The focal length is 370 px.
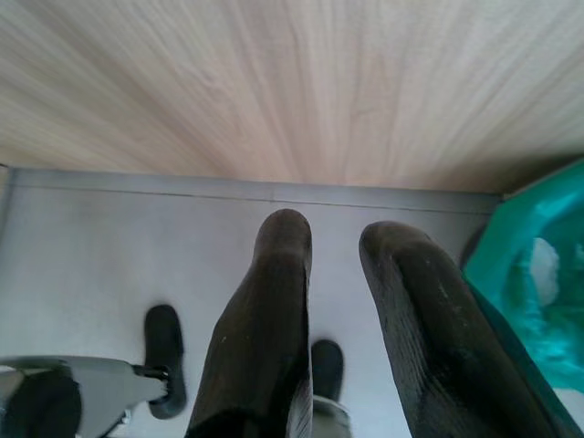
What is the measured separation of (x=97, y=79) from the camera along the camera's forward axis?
32.1 centimetres

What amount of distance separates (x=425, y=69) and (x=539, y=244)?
12.60 inches

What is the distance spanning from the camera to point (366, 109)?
331mm

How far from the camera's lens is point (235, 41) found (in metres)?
0.25

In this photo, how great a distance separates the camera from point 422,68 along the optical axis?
259mm

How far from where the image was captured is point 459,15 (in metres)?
0.20

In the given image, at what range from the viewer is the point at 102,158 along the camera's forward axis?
0.61 m

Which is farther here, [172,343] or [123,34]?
[172,343]

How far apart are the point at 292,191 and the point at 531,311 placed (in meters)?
0.42

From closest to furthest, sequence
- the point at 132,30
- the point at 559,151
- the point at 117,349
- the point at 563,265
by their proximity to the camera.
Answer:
the point at 132,30 → the point at 559,151 → the point at 563,265 → the point at 117,349

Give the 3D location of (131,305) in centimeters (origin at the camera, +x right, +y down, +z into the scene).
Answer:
(-30.5, 17.7, 69.4)

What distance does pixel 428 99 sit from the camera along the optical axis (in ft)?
0.99

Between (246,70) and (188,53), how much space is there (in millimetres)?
44

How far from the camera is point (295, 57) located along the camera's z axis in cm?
26.1

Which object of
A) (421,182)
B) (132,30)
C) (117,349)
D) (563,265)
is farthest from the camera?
(117,349)

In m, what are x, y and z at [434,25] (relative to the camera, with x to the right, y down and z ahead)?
(0.083, -0.109, 0.214)

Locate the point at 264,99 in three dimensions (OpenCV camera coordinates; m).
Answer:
(-0.025, -0.100, 0.328)

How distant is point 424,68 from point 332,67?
0.07 meters

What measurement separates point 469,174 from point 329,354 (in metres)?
0.37

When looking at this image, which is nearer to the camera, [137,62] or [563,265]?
[137,62]

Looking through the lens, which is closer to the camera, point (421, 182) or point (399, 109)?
point (399, 109)

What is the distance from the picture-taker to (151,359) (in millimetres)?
656

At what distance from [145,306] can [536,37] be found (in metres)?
0.69
